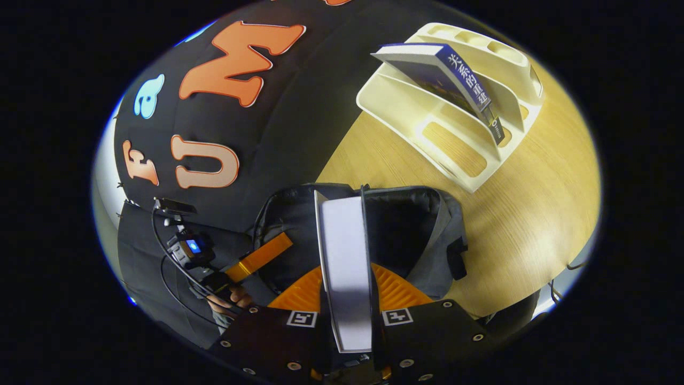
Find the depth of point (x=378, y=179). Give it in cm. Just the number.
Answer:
48.4
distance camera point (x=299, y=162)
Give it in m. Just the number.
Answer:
0.719
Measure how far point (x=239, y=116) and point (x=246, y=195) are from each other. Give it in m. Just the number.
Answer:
0.458
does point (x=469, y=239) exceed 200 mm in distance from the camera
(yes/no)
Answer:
Yes
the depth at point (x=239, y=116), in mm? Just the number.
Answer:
432
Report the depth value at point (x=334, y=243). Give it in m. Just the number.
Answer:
0.121
